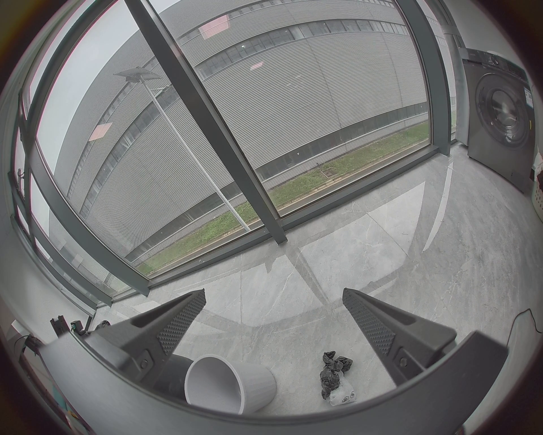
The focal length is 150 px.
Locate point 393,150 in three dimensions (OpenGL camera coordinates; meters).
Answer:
(0.818, 0.459, -0.741)

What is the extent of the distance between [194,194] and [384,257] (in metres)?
0.999

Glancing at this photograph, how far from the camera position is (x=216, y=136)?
1.629ft

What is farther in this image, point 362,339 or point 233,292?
point 233,292

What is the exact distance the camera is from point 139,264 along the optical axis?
1.037 meters

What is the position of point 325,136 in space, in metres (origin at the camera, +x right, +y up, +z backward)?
(0.278, 0.428, -0.668)

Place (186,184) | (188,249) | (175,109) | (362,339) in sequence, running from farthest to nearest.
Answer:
(188,249), (186,184), (175,109), (362,339)

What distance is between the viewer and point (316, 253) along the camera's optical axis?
707 millimetres

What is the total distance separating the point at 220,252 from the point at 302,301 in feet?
2.202

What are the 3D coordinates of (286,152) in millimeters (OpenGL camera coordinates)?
(77, 334, -697)

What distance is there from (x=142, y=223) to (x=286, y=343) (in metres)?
1.108

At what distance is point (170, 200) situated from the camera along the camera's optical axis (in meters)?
0.760

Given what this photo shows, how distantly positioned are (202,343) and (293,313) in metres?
0.529

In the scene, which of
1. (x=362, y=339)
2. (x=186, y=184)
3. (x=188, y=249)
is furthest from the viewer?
(x=188, y=249)

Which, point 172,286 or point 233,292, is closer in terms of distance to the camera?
point 233,292

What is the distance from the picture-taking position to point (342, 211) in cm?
81.5

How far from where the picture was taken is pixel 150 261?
40.65 inches

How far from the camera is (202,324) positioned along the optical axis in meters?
0.665

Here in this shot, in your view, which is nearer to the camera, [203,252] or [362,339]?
[362,339]

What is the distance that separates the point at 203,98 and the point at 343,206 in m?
0.892

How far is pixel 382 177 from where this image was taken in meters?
0.781

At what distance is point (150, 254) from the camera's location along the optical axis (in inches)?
38.83

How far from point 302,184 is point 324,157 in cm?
19.4
